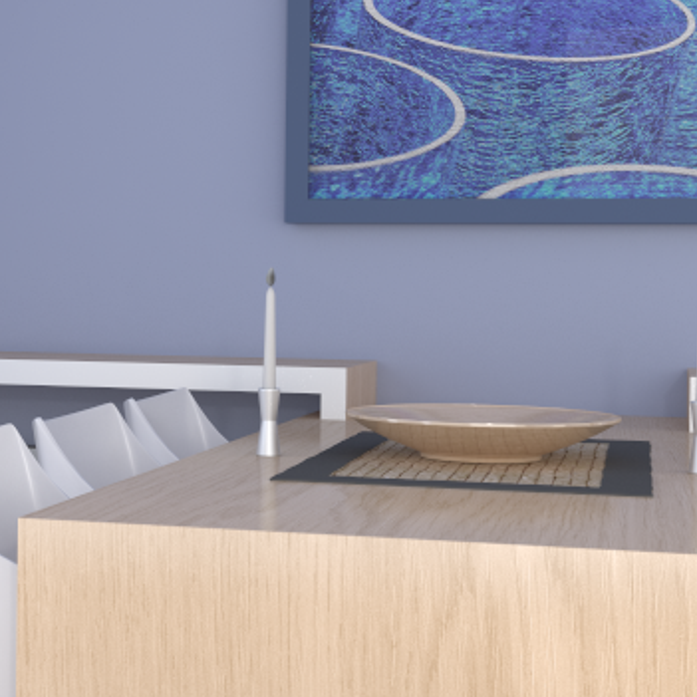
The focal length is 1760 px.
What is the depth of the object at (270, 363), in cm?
324.9
